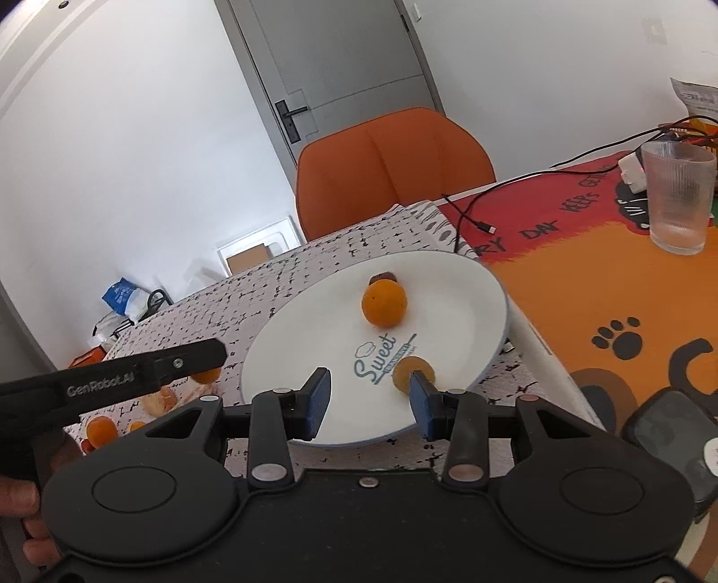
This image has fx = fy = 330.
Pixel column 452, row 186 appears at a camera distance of 751 mm.
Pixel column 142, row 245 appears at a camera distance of 1654 mm.
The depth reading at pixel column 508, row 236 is 364 mm.
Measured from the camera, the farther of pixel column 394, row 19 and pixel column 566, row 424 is pixel column 394, row 19.
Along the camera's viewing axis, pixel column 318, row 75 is 1374 mm out.
